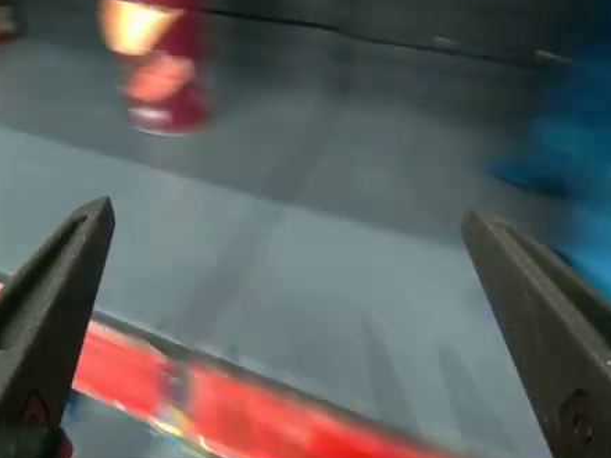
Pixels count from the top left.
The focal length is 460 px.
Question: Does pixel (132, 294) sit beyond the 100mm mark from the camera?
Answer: yes

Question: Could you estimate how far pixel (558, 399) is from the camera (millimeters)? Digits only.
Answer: 91

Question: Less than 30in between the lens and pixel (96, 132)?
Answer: yes

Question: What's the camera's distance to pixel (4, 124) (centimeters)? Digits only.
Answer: 37.5

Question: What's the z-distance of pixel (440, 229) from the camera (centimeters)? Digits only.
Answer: 31.5

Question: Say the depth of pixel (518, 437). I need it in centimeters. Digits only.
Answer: 21.6

